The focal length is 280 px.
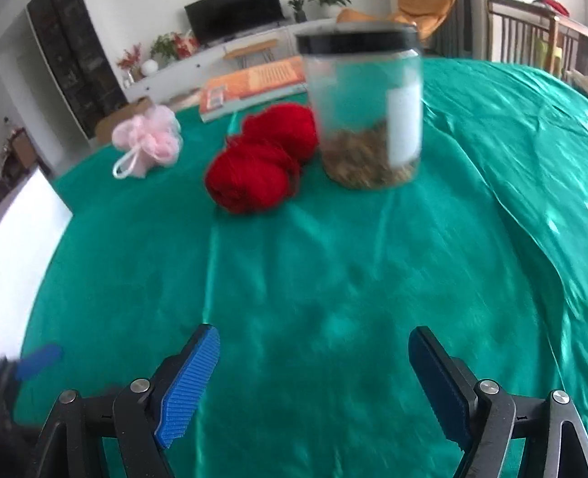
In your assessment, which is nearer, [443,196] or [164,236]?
[443,196]

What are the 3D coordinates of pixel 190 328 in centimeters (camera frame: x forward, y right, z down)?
(16.7, -6.8, 5.7)

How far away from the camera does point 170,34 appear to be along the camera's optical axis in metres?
2.02

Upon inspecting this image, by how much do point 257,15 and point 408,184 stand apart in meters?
2.77

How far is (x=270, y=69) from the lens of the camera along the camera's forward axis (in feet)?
1.39

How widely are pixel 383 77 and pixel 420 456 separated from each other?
204 mm

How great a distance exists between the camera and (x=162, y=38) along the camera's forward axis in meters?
2.04

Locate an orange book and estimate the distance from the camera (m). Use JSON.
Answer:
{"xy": [251, 84], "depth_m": 0.390}

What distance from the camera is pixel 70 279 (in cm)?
23.8

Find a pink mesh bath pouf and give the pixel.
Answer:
(147, 142)

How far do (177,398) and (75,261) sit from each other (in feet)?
0.96

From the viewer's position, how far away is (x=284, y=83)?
364 millimetres

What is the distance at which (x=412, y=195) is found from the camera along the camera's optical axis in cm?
19.4

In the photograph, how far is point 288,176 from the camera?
208mm

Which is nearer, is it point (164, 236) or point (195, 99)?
point (164, 236)

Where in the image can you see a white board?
(6,247)

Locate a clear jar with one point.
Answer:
(367, 111)

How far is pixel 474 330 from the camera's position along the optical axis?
0.12 m

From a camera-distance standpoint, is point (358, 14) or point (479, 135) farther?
point (358, 14)

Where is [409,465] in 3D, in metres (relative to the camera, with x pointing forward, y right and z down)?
(0.088, 0.051, 0.103)

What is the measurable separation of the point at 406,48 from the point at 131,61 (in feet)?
10.53
